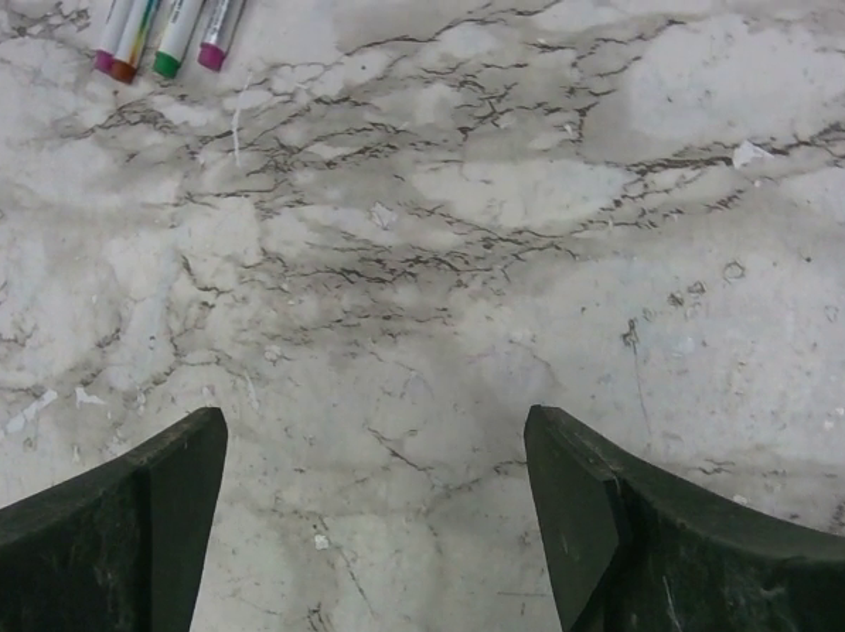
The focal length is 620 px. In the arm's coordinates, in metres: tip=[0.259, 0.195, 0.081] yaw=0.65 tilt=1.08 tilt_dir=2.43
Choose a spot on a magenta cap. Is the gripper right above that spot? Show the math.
Magenta cap: pixel (211, 60)
Spot straight below the gripper: (456, 426)
Gap right in the picture ≈ -0.101 m
Gap up in the picture ≈ 0.157 m
Picture right, in the arm's axes = (cos(yaw), sin(yaw)) = (cos(0.65), sin(0.65)) = (0.796, 0.605)
Picture up, in the arm's axes = (-sin(yaw), cos(yaw)) = (-0.605, 0.796)
Move = gap right × picture right + gap up × picture up = -0.101 × (0.796, 0.605) + 0.157 × (-0.605, 0.796) = (-0.175, 0.064) m
Target = tip + move = (0.259, 0.195) + (-0.175, 0.064) = (0.084, 0.259) m
Distance to move = √((-0.175)² + 0.064²) = 0.186 m
Lined up (within 0.02 m)? 0.186 ≥ 0.02, so no
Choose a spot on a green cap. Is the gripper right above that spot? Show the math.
Green cap: pixel (164, 67)
Spot straight below the gripper: (456, 426)
Gap right in the picture ≈ -0.125 m
Gap up in the picture ≈ 0.159 m
Picture right, in the arm's axes = (cos(yaw), sin(yaw)) = (cos(0.65), sin(0.65)) = (0.796, 0.605)
Picture up, in the arm's axes = (-sin(yaw), cos(yaw)) = (-0.605, 0.796)
Move = gap right × picture right + gap up × picture up = -0.125 × (0.796, 0.605) + 0.159 × (-0.605, 0.796) = (-0.196, 0.051) m
Target = tip + move = (0.259, 0.195) + (-0.196, 0.051) = (0.063, 0.246) m
Distance to move = √((-0.196)² + 0.051²) = 0.203 m
Lined up (within 0.02 m)? 0.203 ≥ 0.02, so no
